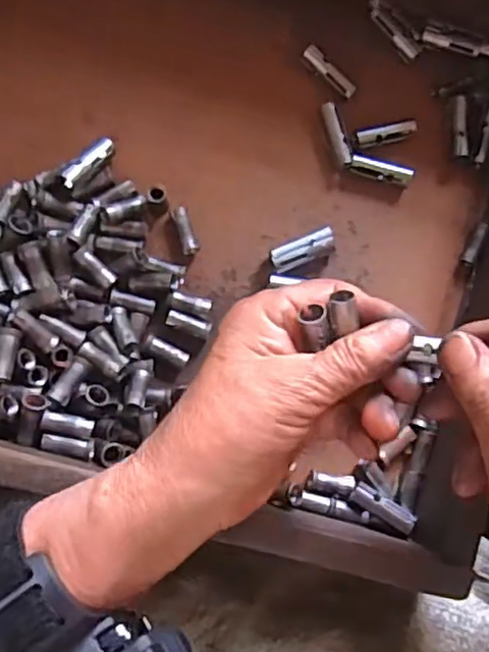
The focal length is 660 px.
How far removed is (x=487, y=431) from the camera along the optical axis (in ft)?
0.83

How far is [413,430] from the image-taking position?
0.37m

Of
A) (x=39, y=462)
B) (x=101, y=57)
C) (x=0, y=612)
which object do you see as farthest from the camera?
(x=101, y=57)

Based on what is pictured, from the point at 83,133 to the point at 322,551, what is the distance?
258 mm

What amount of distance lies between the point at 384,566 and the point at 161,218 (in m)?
0.22

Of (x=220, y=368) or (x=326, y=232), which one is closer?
(x=220, y=368)

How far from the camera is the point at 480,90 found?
0.39 m

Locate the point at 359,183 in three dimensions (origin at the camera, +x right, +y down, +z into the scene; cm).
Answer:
(6.7, -8.3, 38.2)

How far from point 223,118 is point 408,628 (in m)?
0.31

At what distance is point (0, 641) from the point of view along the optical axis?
0.25m

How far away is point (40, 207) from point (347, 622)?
0.918 feet

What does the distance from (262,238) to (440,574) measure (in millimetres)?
202

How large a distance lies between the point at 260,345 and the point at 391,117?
18.5 centimetres

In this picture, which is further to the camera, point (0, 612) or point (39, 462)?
point (39, 462)

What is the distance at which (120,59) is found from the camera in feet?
1.26

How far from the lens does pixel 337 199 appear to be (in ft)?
1.25

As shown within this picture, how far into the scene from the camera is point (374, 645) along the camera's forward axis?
35.5 cm

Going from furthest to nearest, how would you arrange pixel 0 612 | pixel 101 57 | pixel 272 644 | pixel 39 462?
pixel 101 57
pixel 272 644
pixel 39 462
pixel 0 612

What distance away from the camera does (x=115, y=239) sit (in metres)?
0.36

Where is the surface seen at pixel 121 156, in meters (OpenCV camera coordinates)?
(-0.068, -0.095, 0.377)

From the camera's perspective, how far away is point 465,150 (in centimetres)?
37.7

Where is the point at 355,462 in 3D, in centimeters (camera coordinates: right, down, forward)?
(6.3, 7.8, 37.5)

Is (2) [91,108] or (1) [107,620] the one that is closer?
(1) [107,620]
